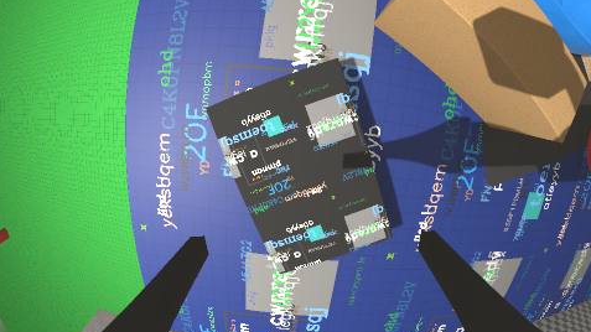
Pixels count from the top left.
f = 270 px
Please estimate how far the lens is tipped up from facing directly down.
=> 14 deg.
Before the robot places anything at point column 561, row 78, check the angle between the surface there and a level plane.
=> 0 deg.
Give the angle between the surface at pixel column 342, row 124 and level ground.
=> 0 deg.
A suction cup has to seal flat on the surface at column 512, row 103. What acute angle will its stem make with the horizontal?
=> 0 deg.
